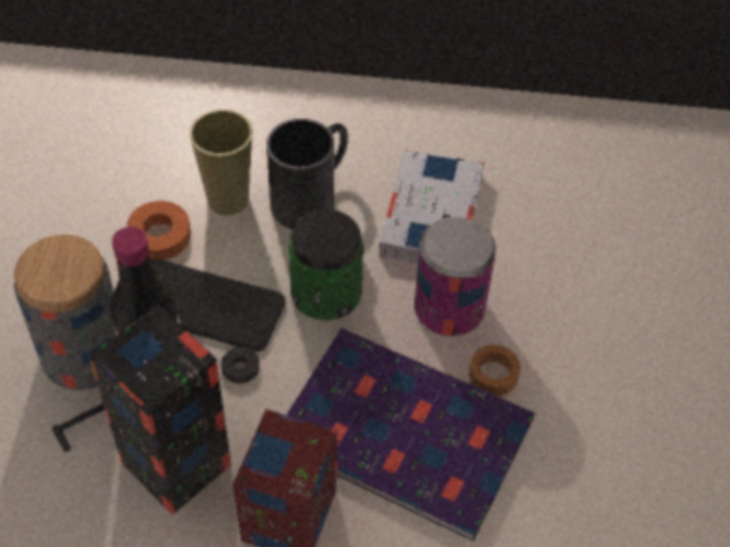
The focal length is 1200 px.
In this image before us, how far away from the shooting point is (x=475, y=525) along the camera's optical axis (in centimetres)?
109.5

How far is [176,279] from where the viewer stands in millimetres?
1255

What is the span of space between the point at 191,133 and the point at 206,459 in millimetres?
354

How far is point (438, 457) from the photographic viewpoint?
1135 mm

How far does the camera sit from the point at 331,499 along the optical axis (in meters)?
1.109

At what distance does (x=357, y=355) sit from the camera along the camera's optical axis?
120.0 cm

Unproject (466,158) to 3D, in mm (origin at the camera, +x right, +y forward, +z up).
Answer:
(116, 1377, 132)

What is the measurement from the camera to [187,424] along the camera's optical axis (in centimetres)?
101.6

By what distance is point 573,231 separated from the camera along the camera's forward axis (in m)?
1.317

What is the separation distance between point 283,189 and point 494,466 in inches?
14.32

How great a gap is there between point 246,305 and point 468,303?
0.231 m

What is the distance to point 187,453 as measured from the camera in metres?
1.050

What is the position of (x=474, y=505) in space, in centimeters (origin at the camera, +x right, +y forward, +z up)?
(10.0, 110.6, -21.3)

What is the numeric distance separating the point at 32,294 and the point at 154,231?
0.254 meters

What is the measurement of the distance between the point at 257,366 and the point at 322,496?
0.188 meters

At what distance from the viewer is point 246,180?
1286mm

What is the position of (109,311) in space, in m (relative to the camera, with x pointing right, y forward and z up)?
(-0.241, 1.119, -0.036)
